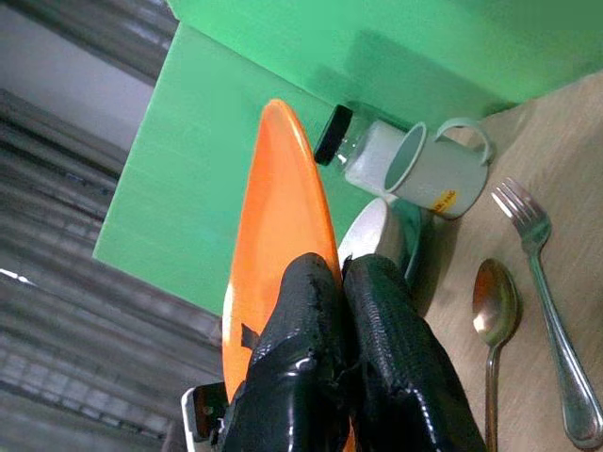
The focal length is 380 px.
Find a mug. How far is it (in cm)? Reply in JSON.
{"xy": [434, 173], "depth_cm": 37.0}
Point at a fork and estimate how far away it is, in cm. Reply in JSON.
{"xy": [582, 414], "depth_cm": 17.6}
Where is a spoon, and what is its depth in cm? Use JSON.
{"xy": [495, 297], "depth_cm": 26.3}
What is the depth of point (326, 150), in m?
0.55
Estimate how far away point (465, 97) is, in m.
0.40
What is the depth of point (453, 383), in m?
0.06
